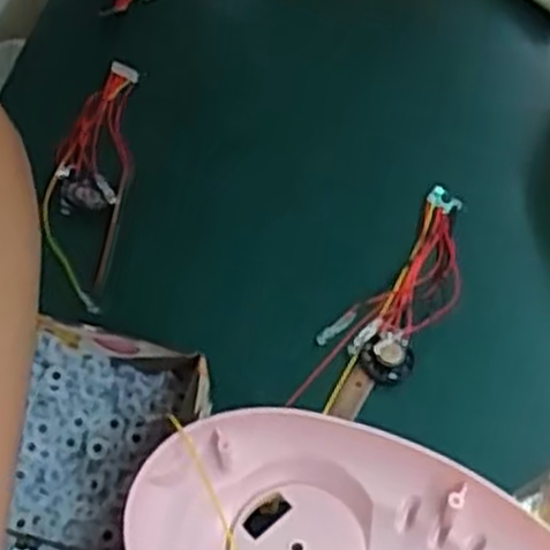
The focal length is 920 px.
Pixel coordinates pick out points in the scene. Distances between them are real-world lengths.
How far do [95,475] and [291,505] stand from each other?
0.092 meters

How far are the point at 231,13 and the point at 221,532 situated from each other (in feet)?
1.328

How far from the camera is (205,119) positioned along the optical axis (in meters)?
0.602

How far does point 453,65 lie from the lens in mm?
591

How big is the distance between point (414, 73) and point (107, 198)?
8.51 inches

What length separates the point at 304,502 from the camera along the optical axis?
38.6 cm

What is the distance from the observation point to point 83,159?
548 millimetres

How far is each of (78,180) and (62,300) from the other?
0.260 feet

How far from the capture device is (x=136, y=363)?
1.432 feet

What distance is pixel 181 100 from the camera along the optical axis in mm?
613

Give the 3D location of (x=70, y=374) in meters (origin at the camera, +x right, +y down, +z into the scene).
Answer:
(-0.096, 0.047, 0.436)

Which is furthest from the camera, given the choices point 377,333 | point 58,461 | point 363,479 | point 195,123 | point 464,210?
point 195,123

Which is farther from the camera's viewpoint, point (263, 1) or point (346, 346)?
point (263, 1)

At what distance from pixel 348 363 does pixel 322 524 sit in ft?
0.355

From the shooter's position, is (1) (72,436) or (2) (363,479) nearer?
(2) (363,479)

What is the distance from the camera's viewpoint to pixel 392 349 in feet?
1.525

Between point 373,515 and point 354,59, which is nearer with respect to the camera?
point 373,515

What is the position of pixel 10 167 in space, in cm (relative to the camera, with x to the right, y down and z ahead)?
(-10.9, -4.4, 37.9)

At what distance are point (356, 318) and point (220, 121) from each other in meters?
0.190

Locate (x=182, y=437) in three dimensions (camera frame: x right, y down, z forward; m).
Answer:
(-0.037, 0.064, 0.369)

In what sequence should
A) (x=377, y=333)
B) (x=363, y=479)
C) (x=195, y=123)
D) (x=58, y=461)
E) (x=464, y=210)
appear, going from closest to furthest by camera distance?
(x=363, y=479) → (x=58, y=461) → (x=377, y=333) → (x=464, y=210) → (x=195, y=123)

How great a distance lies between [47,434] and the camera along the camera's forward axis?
42.7 centimetres

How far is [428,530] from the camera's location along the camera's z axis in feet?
1.217
